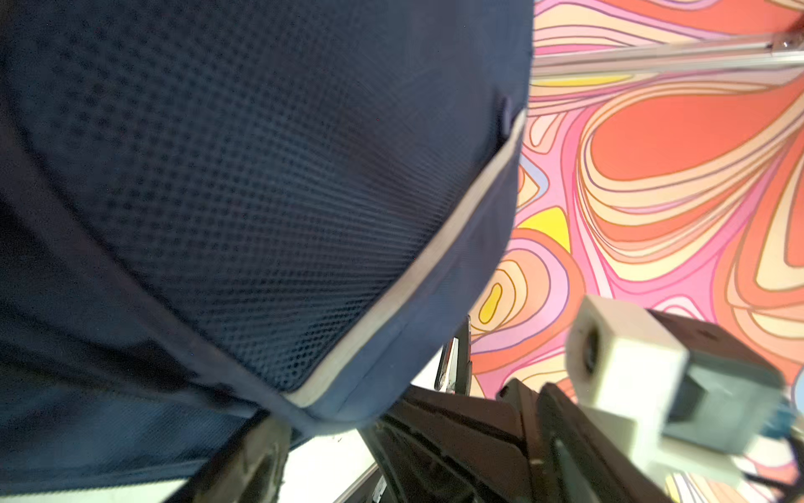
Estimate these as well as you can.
The sideways correction needed to align the end effector with the backpack at (218, 175) is 3.5 cm to the left.
In the wrist camera frame, the gripper points at the backpack at (218, 175) by going up.
